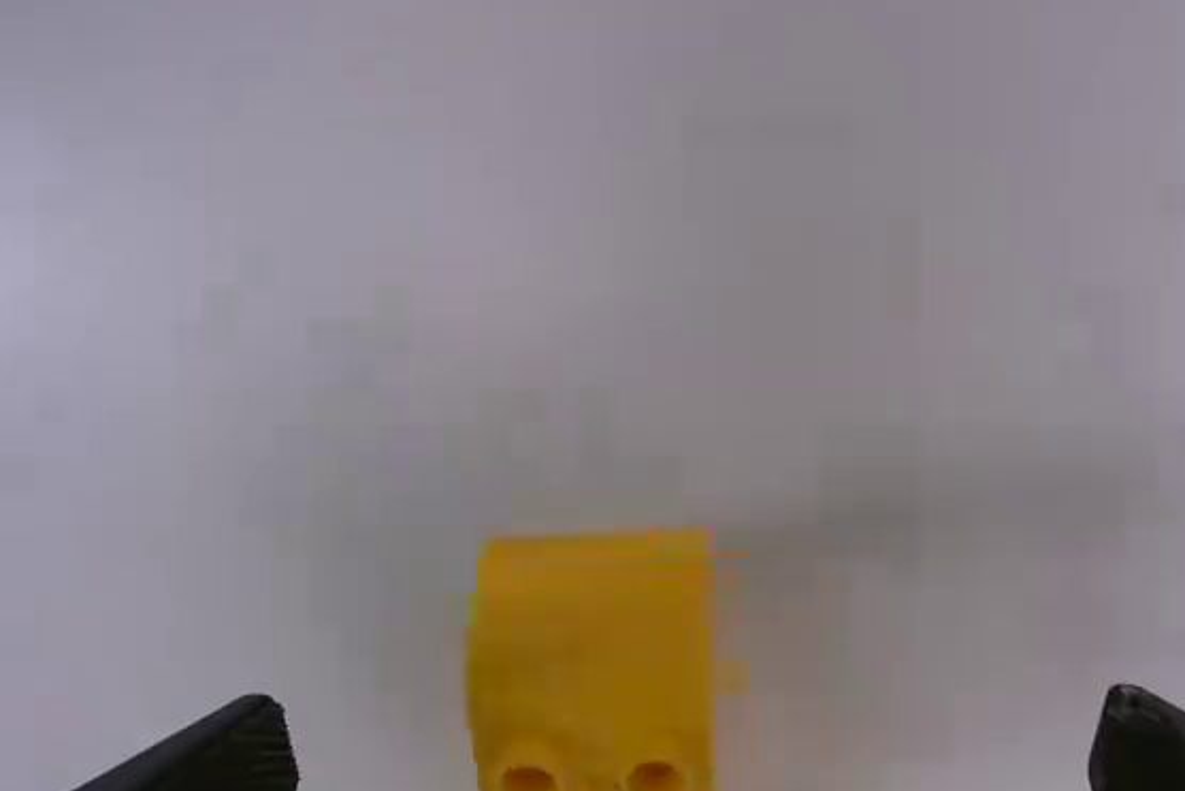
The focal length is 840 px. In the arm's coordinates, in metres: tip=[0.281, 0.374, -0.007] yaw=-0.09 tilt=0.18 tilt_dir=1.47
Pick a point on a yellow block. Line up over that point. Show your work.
Yellow block: at (599, 732)
Where the gripper would land: (690, 710)
Error right in the picture: about -0.011 m
Error up in the picture: about -0.003 m
Picture right, in the arm's axes = (cos(yaw), sin(yaw)) = (cos(-0.09), sin(-0.09)) = (0.996, -0.090)
Picture up, in the arm's axes = (-sin(yaw), cos(yaw)) = (0.090, 0.996)
Move = error right * picture right + error up * picture up = -0.011 * (0.996, -0.090) + (-0.003) * (0.090, 0.996) = (-0.011, -0.002) m
Target = tip + move = (0.281, 0.374) + (-0.011, -0.002) = (0.270, 0.372) m
Distance to move = sqrt((-0.011)^2 + (-0.002)^2) = 0.011 m
Lined up before moving (within 0.02 m)? 0.011 < 0.02, so yes
